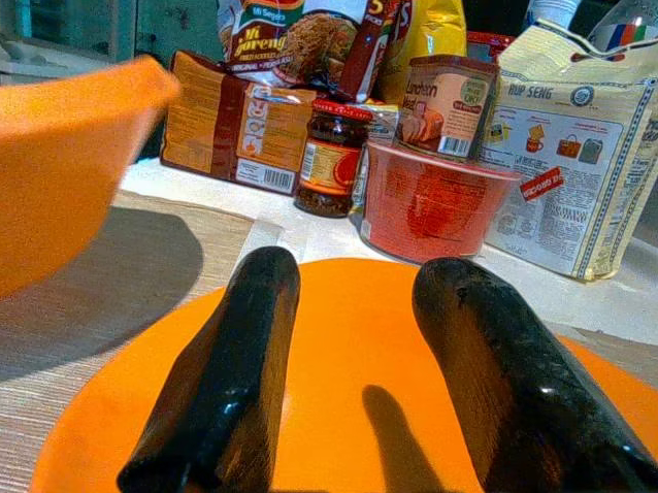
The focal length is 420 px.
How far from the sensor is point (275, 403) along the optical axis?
0.073 m

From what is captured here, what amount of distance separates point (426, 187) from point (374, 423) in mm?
199

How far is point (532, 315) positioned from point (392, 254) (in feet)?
0.862

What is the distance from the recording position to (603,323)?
0.961 feet

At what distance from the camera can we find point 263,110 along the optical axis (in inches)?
16.86

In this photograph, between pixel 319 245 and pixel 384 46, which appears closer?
pixel 319 245

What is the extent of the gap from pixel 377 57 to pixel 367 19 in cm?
3.7

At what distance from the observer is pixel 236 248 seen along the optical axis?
11.11 inches

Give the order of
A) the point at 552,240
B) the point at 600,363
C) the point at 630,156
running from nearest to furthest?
the point at 600,363, the point at 630,156, the point at 552,240

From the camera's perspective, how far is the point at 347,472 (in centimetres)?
12.3

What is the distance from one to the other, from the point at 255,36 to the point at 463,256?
0.295m

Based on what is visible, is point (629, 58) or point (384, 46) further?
point (384, 46)

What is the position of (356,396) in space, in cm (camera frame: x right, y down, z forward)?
(1.0, 5.6, 15.4)

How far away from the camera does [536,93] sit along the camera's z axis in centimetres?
37.0

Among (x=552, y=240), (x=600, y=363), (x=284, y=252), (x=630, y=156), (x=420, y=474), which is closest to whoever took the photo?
(x=284, y=252)

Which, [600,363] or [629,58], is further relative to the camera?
[629,58]

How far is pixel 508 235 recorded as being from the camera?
0.416m

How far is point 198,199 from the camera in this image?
0.380 metres

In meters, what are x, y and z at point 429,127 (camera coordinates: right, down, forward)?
(0.084, -0.099, 0.344)

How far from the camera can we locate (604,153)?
334 millimetres

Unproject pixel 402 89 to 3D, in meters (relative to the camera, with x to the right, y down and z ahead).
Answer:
(0.082, -0.175, 0.457)

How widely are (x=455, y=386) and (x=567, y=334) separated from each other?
21.2 centimetres

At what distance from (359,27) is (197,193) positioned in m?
0.224
